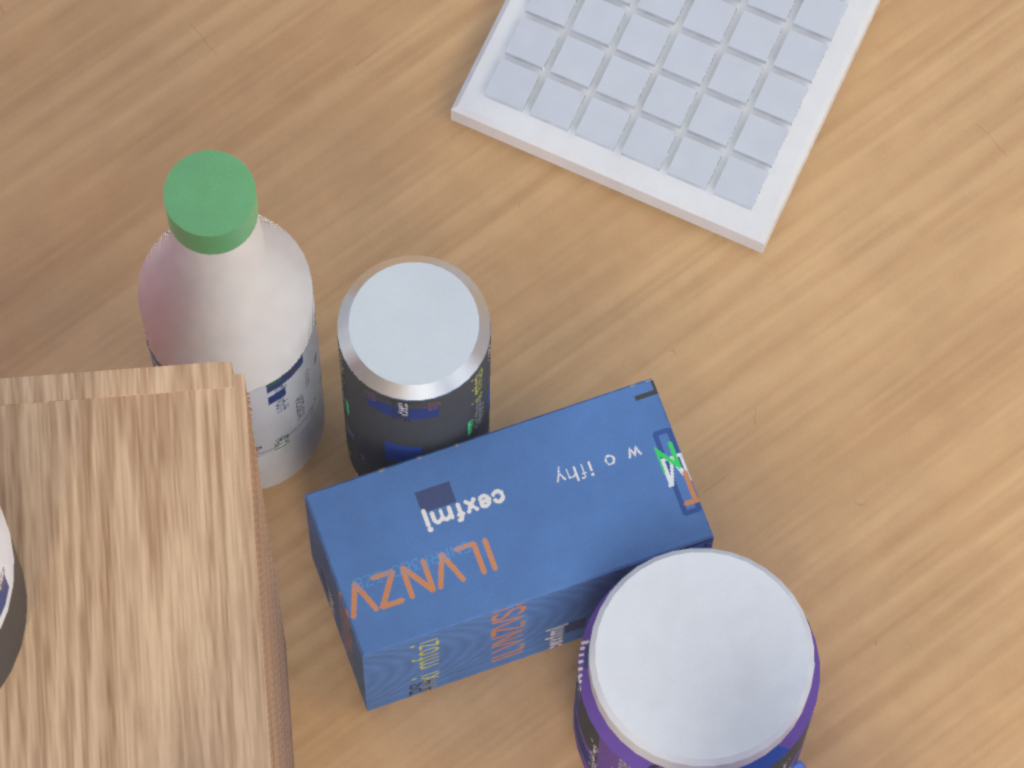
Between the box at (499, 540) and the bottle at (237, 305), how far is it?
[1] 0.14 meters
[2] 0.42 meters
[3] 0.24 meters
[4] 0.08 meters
[1] 0.14 meters
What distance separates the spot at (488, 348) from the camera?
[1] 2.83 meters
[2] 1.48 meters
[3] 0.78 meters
[2] 1.48 meters
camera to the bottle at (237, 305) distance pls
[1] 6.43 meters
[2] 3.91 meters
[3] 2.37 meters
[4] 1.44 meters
[4] 1.44 meters
